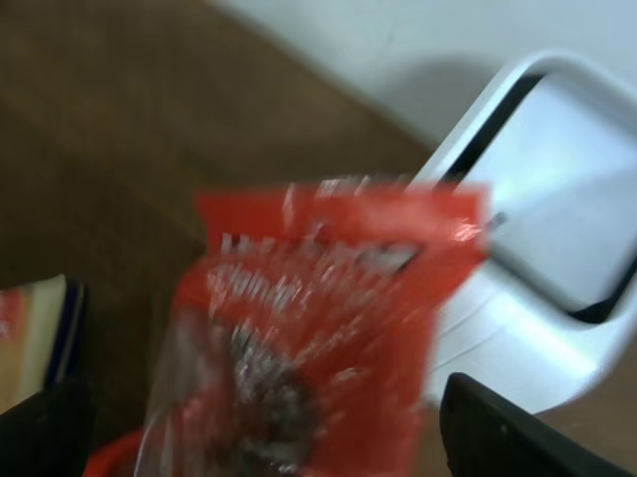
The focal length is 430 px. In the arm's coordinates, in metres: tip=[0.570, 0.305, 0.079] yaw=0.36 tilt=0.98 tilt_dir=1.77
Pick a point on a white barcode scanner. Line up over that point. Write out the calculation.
White barcode scanner: at (563, 225)
Where the gripper would land: (217, 433)
Offset right in the picture ≈ 0.112 m
Offset up in the picture ≈ 0.064 m
Picture right, in the arm's axes = (cos(yaw), sin(yaw)) = (cos(0.36), sin(0.36)) = (0.936, 0.352)
Picture up, in the arm's axes = (-sin(yaw), cos(yaw)) = (-0.352, 0.936)
Move = offset right × picture right + offset up × picture up = 0.112 × (0.936, 0.352) + 0.064 × (-0.352, 0.936) = (0.082, 0.099) m
Goal = tip + move = (0.570, 0.305) + (0.082, 0.099) = (0.652, 0.404) m
Distance to move = √(0.082² + 0.099²) = 0.129 m
Lined up already (within 0.02 m)? 0.129 ≥ 0.02, so no
